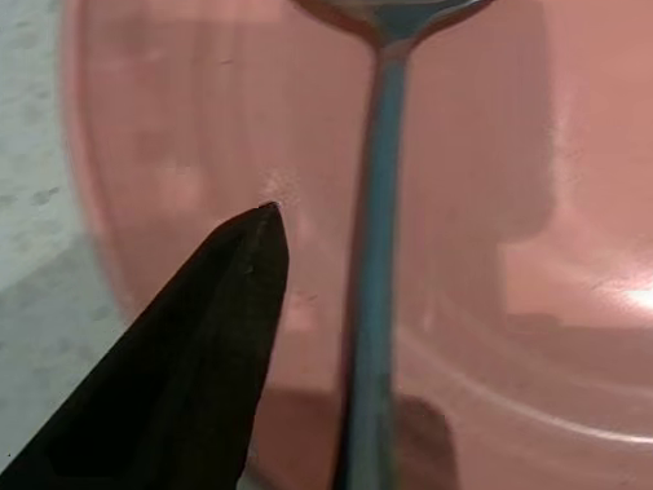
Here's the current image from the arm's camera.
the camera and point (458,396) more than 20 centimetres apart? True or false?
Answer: false
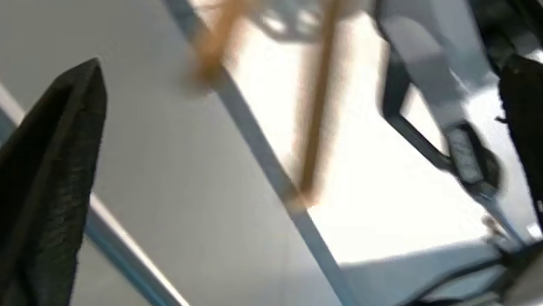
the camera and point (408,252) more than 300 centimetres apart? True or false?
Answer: false
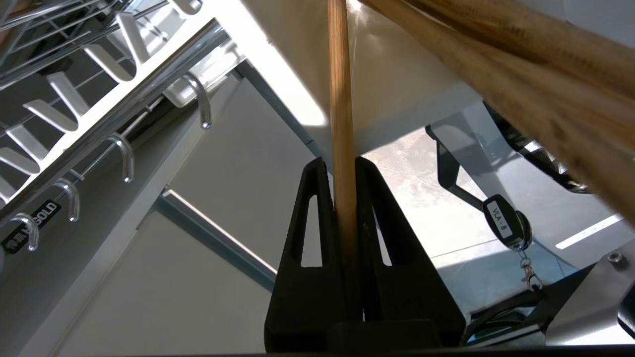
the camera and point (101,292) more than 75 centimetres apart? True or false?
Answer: false
